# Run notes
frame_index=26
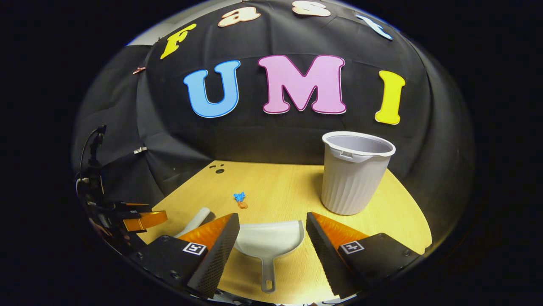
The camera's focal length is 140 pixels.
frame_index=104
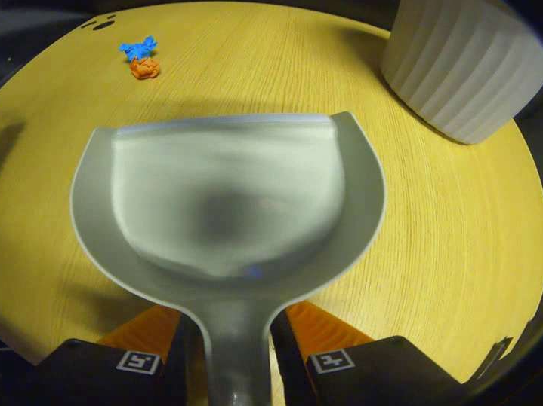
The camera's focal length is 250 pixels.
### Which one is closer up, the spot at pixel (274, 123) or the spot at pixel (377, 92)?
The spot at pixel (274, 123) is closer to the camera.

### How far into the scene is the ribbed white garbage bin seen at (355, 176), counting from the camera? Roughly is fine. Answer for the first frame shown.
Somewhere near 285 mm.

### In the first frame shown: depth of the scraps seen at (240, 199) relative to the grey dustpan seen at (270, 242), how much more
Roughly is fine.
My estimate is 177 mm.

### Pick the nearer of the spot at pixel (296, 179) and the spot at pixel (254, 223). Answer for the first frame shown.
Looks like the spot at pixel (254, 223).

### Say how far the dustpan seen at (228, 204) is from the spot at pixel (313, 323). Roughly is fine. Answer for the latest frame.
Estimated: 100 mm.

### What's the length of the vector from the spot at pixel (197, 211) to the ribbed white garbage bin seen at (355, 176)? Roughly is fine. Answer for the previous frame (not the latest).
535 mm or so.

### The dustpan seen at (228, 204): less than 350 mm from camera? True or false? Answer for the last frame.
True

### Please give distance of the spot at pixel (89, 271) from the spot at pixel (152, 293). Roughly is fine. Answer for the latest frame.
Around 71 mm, point to point.

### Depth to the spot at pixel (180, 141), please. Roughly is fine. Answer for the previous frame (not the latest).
Looks like 756 mm.

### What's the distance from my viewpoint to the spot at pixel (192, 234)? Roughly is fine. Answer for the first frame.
Close to 82 mm.

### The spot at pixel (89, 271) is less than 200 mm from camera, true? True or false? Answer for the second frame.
True

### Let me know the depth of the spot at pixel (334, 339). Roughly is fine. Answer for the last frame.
Close to 90 mm.

